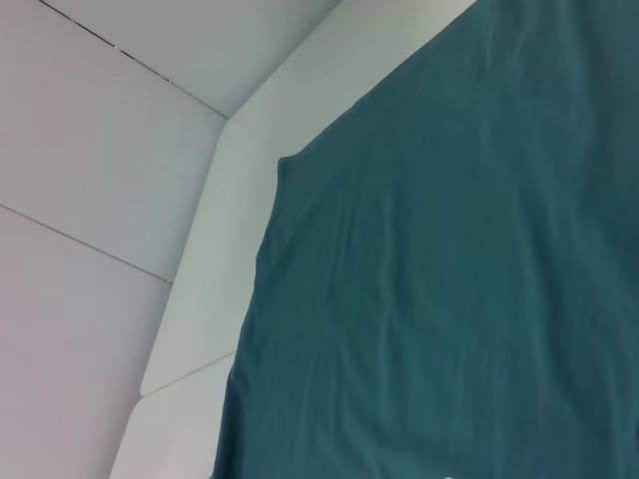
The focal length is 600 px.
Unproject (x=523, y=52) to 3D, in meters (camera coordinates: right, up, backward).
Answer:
(0.166, 0.160, -0.511)

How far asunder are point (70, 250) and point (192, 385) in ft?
1.239

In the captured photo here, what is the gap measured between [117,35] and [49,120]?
20.8 cm

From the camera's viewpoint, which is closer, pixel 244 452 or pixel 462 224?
pixel 462 224

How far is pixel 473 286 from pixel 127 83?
94.3cm

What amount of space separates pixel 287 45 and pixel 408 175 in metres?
0.628

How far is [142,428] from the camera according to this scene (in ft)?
2.820

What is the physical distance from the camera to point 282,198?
798mm

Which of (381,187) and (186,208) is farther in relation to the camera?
(186,208)

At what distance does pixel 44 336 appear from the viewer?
0.939 m

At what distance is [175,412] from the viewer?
78.6cm

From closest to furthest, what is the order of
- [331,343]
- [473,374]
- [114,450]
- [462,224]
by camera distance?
1. [473,374]
2. [462,224]
3. [331,343]
4. [114,450]

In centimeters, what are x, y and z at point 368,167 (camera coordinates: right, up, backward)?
(4.7, 8.2, -64.8)

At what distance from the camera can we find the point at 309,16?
105.4cm

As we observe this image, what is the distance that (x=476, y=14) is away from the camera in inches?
23.94

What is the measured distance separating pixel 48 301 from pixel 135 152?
1.069ft

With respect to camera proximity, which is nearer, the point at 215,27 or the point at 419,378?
the point at 419,378

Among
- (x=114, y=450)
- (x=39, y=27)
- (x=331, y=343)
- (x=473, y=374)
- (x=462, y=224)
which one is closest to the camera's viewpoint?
(x=473, y=374)

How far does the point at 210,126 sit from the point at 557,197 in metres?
0.965

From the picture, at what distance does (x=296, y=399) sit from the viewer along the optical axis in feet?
1.828

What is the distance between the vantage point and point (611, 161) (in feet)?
1.247

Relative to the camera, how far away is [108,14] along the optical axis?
1089 mm

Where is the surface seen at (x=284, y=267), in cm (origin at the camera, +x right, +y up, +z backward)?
(-4.7, -2.9, -69.9)
